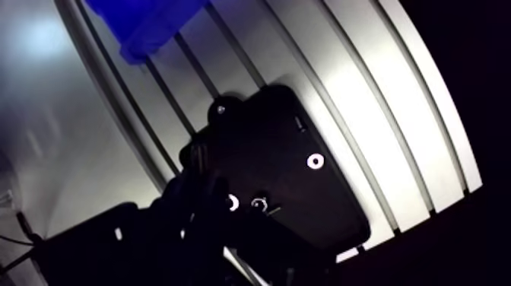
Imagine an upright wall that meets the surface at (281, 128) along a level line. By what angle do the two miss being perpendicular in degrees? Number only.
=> 3
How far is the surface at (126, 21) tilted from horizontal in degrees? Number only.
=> 67
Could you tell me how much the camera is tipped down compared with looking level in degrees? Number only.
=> 72
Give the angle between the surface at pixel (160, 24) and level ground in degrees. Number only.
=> 88
